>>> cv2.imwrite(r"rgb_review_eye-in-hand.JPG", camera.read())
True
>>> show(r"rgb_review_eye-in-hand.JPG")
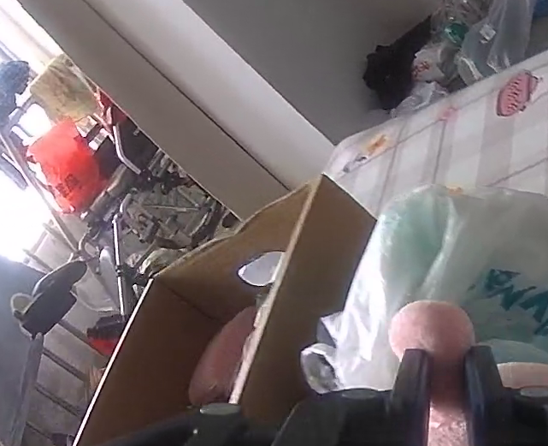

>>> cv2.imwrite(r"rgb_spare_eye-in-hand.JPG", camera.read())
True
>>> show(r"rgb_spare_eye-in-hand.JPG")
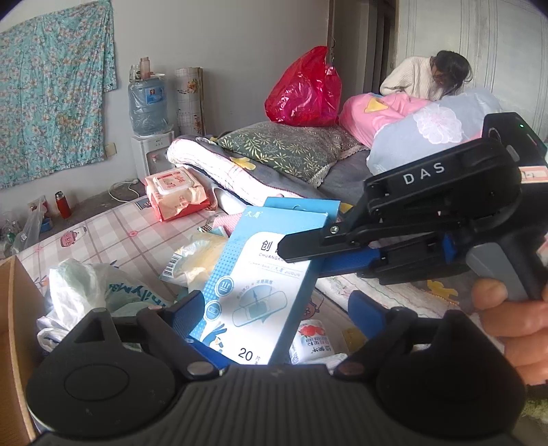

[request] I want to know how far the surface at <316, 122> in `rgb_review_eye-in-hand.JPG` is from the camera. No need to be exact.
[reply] 1.8 m
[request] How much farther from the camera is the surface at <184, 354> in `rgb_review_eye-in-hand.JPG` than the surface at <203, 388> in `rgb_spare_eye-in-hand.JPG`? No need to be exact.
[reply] 0.6 m
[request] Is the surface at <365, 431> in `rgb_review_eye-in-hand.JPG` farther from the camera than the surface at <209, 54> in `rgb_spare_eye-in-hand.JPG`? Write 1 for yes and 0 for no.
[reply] 0
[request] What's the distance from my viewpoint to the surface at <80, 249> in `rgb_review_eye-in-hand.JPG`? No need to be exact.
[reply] 2.4 m
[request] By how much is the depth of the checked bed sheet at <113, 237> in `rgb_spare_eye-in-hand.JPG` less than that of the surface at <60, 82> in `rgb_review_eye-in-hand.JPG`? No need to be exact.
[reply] 2.5 m
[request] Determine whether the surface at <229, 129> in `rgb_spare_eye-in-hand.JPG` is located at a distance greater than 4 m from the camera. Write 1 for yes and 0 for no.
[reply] 0
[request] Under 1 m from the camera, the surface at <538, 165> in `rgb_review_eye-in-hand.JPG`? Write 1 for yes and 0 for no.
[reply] 1
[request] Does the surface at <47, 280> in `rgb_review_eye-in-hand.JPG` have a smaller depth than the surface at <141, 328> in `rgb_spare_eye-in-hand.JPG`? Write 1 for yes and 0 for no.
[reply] 0
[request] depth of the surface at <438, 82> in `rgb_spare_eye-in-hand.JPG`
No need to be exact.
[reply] 1.2 m
